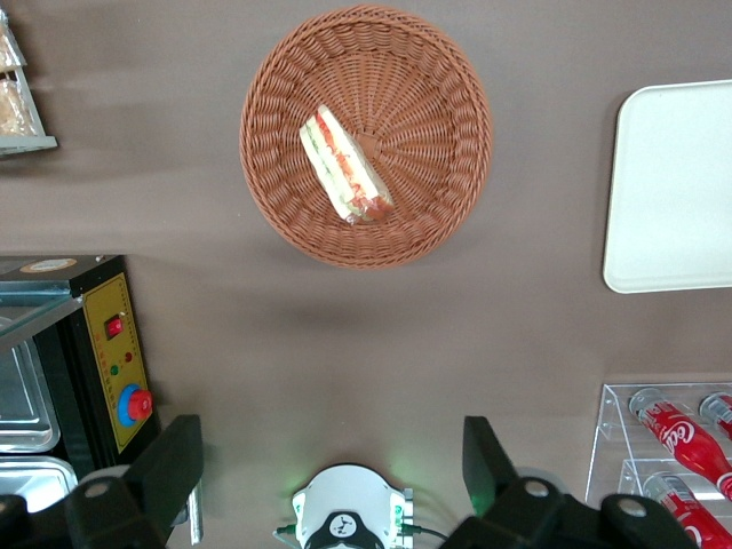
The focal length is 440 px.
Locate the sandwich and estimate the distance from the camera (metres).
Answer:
(343,166), 0.483 metres

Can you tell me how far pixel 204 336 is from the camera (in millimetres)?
660

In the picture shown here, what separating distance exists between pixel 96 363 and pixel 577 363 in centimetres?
65.8

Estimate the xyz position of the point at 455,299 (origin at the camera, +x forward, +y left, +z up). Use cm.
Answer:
(63.1, -12.3, -2.6)

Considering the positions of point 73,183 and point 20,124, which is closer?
point 20,124

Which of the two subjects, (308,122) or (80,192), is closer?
(308,122)

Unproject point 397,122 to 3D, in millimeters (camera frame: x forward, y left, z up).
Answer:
(542, -35, 193)

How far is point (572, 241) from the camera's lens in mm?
599

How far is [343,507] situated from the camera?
63.5cm

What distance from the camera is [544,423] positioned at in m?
0.694

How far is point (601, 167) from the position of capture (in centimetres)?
56.6

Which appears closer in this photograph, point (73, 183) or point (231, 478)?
point (73, 183)

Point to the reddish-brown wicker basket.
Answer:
(435, 103)

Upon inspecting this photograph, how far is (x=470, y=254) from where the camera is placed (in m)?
0.609

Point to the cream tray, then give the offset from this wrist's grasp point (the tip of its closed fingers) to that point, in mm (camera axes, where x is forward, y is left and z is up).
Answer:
(675, 183), offset (406, -408, 178)

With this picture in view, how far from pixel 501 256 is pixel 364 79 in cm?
29.1

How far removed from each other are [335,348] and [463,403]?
8.54 inches

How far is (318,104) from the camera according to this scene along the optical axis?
540 mm

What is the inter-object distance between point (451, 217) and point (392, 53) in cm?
20.6

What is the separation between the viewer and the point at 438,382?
67.5 cm
